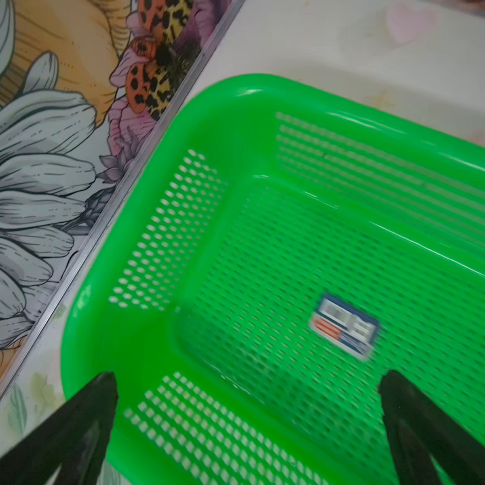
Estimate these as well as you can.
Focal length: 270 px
side shift to align with the green perforated basket at <250, 95>: Right 3 mm
the green perforated basket at <250, 95> ahead of fingertips along the tool axis: 173 mm
